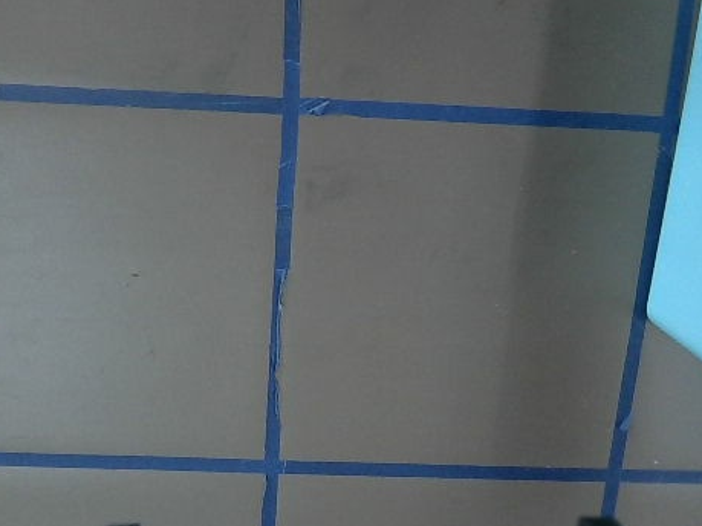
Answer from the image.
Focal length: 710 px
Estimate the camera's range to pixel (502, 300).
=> Approximately 474 millimeters.
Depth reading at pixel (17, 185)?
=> Approximately 428 millimeters.
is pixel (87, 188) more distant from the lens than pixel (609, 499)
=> No.
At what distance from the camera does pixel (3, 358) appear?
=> Approximately 448 millimeters.
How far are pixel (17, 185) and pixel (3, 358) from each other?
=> Approximately 114 millimeters.
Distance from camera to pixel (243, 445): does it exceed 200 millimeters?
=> Yes.
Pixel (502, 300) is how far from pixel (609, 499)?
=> Approximately 169 millimeters.
